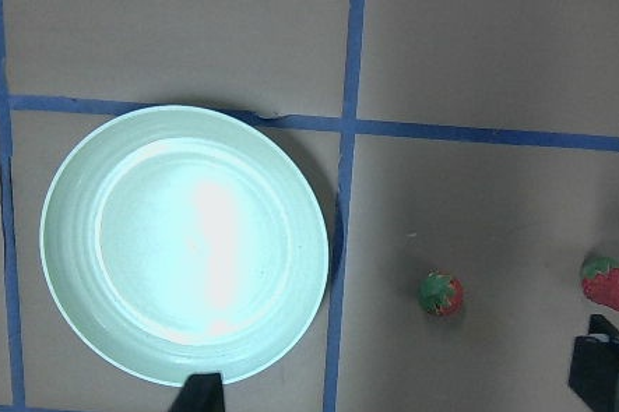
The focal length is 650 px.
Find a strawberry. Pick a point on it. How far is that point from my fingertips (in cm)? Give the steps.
Where the fingertips would meet: at (418, 390), depth ~ 15.9 cm
Strawberry: at (604, 282), depth ~ 43.8 cm
Forward = object depth - fingertip depth = 43.8 - 15.9 = 27.9 cm
Right of the fingertips ~ 14.4 cm
Down from the fingertips ~ -0.5 cm
Straight-line distance = sqrt(forward**2 + right**2 + down**2) = sqrt(27.9**2 + 14.4**2 + (-0.5)**2) = 31.4 cm
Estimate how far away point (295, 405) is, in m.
0.495
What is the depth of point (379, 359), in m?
0.485
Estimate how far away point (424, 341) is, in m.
0.481
